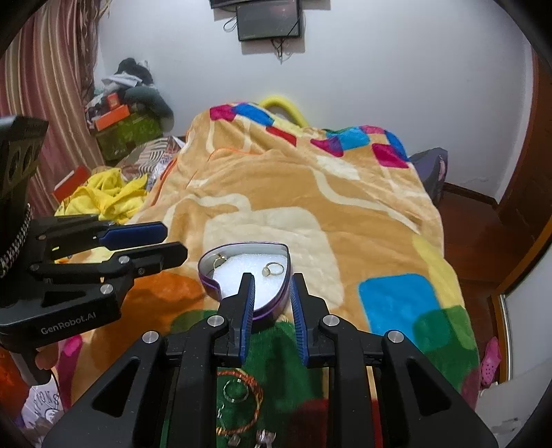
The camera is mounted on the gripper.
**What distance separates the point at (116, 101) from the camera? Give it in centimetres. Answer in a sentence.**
The z-distance from the camera to the point at (116, 101) is 102.3 centimetres.

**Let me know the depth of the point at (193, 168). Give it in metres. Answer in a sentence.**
In this image, the depth of the point at (193, 168) is roughly 0.547 metres.

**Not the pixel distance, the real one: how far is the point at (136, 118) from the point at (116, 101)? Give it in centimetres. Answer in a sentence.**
The distance of the point at (136, 118) from the point at (116, 101) is about 25.2 centimetres.

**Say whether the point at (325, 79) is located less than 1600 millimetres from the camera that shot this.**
yes

